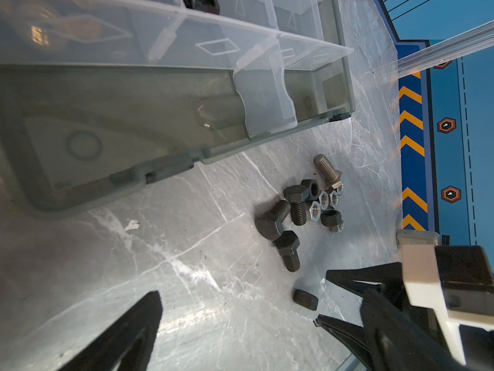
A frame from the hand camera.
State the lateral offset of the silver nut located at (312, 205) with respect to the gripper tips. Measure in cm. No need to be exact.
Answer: 6 to the right
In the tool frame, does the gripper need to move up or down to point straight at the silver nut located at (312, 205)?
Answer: down
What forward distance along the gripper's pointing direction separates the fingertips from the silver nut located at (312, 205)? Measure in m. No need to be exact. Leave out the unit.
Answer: 0.15
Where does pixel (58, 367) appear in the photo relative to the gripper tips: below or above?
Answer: below
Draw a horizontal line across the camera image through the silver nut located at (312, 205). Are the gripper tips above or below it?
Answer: below
